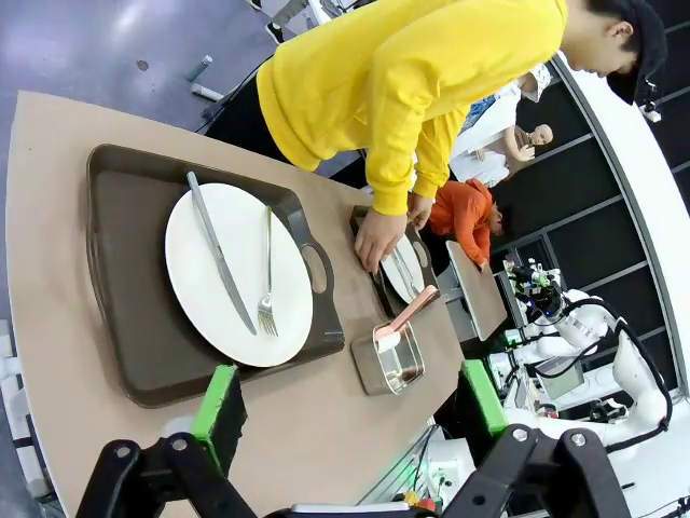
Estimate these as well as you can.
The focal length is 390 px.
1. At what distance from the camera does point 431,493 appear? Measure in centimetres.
Somewhere near 97.9 centimetres.
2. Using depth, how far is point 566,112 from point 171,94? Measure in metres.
It's about 4.335 metres.
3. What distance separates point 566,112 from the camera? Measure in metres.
It's about 3.966 metres away.
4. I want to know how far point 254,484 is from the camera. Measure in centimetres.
Maybe 39.7 centimetres.
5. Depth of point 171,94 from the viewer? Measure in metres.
Point 171,94 sits about 1.672 metres away.
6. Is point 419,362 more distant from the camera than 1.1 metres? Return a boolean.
false
